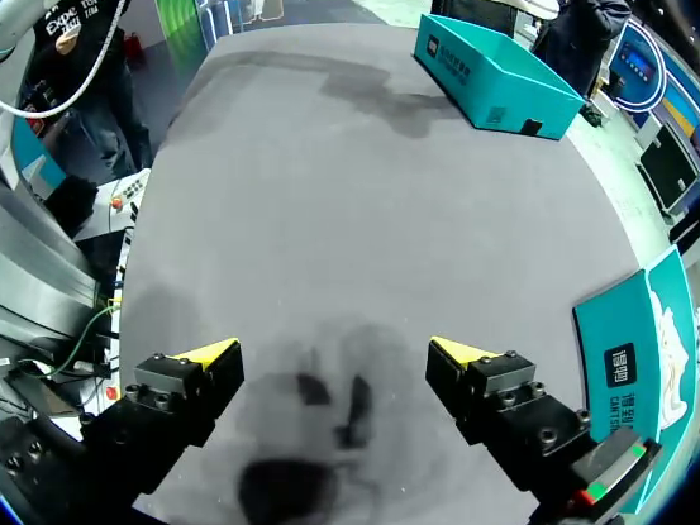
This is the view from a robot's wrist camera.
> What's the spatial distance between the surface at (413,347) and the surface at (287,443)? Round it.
17 centimetres.
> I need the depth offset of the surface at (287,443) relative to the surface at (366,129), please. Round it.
-19 centimetres.
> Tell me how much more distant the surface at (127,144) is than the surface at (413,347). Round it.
64 centimetres.
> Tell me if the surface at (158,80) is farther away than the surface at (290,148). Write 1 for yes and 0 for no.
1
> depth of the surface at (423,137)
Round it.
41 centimetres.
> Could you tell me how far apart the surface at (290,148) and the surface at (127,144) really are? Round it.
123 centimetres.
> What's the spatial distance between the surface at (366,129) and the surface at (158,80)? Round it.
302 centimetres.
